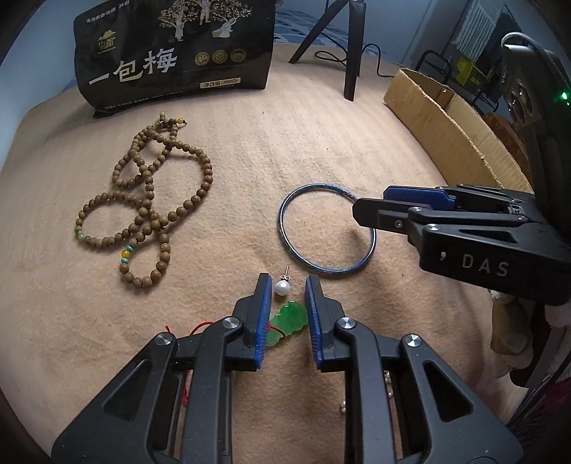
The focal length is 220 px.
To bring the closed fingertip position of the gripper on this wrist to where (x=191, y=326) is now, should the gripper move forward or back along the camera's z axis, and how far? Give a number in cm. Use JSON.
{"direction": "back", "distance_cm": 2.6}

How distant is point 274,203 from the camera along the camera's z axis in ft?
0.494

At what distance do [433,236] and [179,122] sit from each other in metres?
0.210

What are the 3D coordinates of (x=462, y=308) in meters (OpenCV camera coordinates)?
(0.152, 0.072, 0.134)

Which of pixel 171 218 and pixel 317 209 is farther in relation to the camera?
pixel 317 209

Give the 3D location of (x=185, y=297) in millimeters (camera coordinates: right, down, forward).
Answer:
(-58, 41, 112)

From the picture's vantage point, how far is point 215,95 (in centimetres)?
20.7

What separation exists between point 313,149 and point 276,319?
14.1 centimetres

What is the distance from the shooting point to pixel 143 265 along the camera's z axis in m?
0.114

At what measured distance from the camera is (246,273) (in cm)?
12.5

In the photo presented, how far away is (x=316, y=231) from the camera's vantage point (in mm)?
145

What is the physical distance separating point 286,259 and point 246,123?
0.134 m

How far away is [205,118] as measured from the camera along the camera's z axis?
0.185 m

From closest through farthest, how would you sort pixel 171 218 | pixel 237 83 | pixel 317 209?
1. pixel 171 218
2. pixel 317 209
3. pixel 237 83

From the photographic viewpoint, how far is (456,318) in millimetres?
129

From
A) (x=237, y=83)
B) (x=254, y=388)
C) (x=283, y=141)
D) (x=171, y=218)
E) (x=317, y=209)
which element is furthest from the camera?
(x=237, y=83)

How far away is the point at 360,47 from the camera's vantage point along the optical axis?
0.696 ft

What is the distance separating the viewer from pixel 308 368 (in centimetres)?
10.4

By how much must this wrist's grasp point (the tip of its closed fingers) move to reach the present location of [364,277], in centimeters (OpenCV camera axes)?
(5.1, -0.1, 0.4)

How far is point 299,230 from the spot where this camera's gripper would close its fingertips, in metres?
0.035

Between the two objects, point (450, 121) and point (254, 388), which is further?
point (450, 121)

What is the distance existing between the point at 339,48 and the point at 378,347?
0.643 m

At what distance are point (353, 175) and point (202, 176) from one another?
122 millimetres

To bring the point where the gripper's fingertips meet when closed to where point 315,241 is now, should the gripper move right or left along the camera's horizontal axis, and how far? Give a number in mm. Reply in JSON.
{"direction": "right", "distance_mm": 19}

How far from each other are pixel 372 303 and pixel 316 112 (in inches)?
7.67

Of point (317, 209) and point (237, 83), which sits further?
point (237, 83)

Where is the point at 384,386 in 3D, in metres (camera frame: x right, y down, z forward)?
(0.027, 0.045, 0.045)
